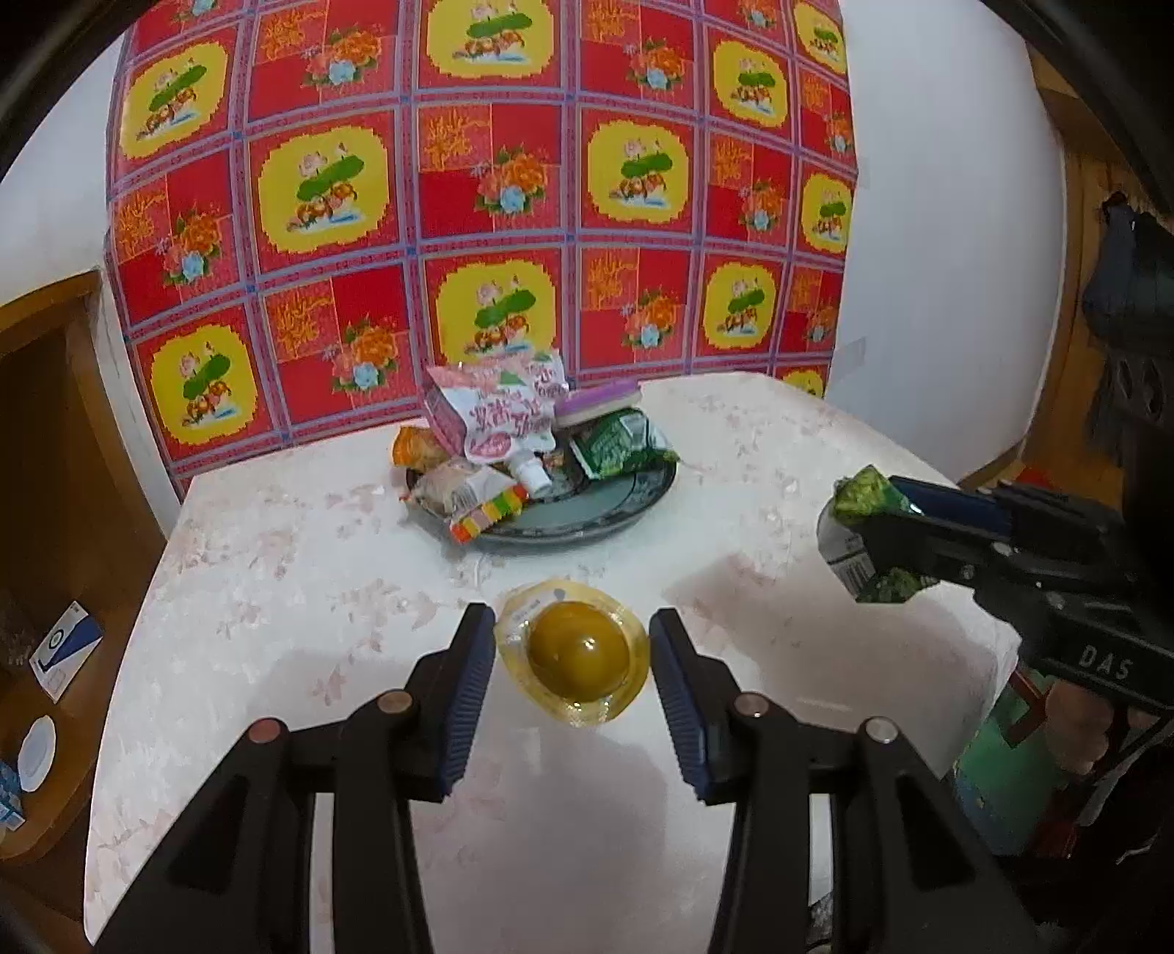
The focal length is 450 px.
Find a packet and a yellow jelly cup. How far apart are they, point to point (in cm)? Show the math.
Packet: pixel (621, 442), depth ≈ 27.3 cm
Yellow jelly cup: pixel (560, 630), depth ≈ 10.8 cm
Difference in the image plane ≈ 7.6 cm
Depth difference = 27.3 - 10.8 = 16.5 cm
Straight-line distance = √(difference in the image plane² + depth difference²) = √(7.6² + 16.5²) = 18.2 cm
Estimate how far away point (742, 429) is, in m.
0.363
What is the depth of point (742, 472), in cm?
31.1
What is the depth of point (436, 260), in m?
0.342
